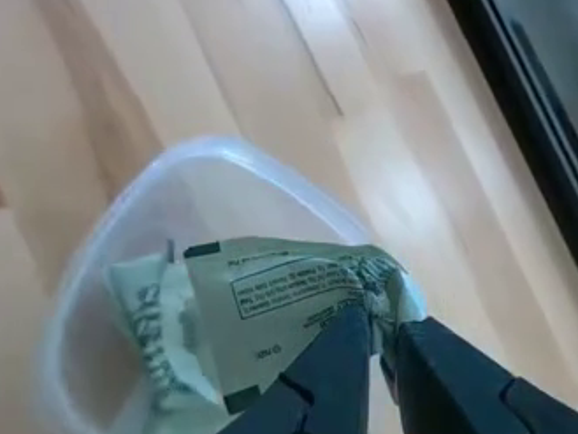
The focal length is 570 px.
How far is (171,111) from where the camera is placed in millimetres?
213

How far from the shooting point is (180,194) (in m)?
0.200

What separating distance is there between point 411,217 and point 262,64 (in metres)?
0.094

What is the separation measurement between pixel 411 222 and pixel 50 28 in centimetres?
16.2

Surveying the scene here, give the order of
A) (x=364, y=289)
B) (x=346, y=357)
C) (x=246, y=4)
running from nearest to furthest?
(x=346, y=357), (x=364, y=289), (x=246, y=4)

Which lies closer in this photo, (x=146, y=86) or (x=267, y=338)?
(x=267, y=338)

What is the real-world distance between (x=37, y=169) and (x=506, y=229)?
226mm

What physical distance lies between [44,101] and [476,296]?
19.8 cm

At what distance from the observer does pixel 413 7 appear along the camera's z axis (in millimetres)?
321

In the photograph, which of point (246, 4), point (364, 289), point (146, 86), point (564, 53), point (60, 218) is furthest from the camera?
point (564, 53)

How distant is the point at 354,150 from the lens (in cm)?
25.6

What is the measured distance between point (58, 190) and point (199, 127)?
2.24 inches

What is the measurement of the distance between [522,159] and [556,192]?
2.8cm

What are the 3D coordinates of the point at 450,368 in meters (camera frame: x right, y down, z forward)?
(0.023, 0.021, 0.078)

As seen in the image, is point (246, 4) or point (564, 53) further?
point (564, 53)

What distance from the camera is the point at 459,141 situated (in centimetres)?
30.2

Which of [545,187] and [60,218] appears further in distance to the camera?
[545,187]

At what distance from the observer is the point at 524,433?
60mm

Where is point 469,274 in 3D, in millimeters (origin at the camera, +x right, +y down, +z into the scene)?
(88, 28, 270)

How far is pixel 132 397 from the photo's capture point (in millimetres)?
166

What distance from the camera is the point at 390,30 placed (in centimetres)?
30.2

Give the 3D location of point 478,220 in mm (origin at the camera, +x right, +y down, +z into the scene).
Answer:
(98, 2, 287)

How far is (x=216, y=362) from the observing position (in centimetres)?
12.5
